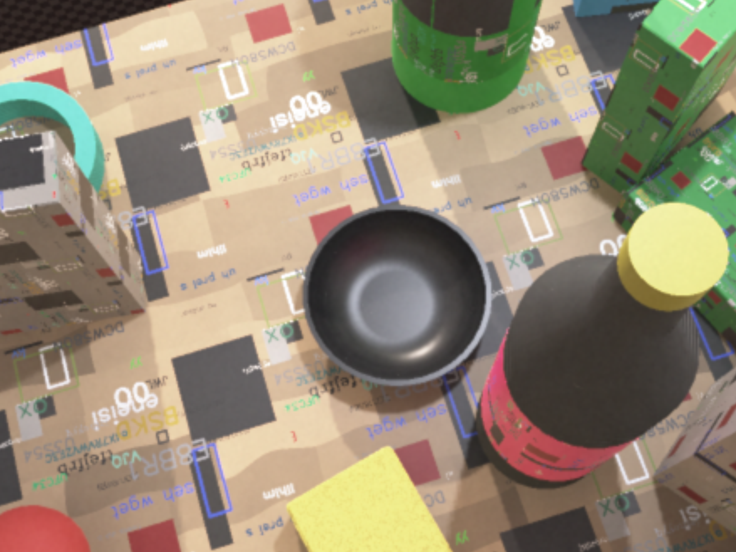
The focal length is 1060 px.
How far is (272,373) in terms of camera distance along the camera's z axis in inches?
24.61

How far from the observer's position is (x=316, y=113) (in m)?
0.677

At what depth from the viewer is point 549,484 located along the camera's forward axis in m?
0.579

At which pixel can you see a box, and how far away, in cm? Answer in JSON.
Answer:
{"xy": [693, 44], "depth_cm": 50.1}

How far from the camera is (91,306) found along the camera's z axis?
61.0 centimetres

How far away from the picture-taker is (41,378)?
24.66 inches

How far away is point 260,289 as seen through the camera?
641 mm

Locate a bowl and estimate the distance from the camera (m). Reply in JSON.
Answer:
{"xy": [396, 294], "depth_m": 0.634}
